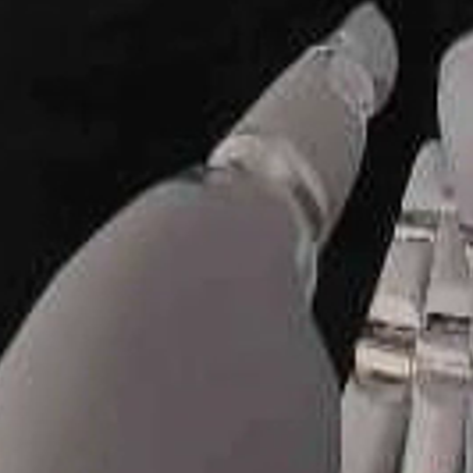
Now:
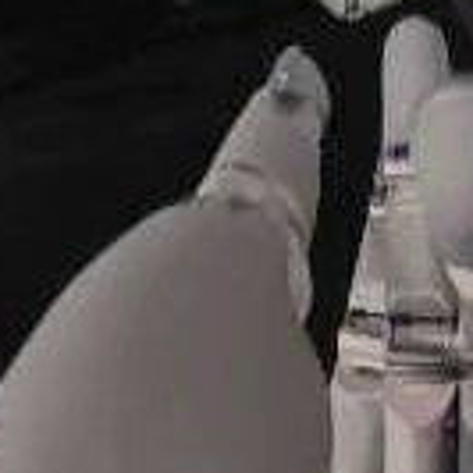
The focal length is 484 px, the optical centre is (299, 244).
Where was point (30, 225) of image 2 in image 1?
[13, 7]
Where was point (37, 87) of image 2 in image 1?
out of view
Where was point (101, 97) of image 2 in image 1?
out of view
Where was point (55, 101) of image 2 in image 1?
out of view
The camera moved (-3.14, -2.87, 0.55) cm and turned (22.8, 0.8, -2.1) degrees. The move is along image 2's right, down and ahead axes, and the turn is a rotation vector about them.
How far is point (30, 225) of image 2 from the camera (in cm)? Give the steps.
Same point in image 1: (13, 7)
Lens distortion: too large to triangulate
Depth by eye ≈ 111.4 cm
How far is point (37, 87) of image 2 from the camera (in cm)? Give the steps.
Same point in image 1: out of view, so can't triangulate
Depth by eye ≈ 151.1 cm
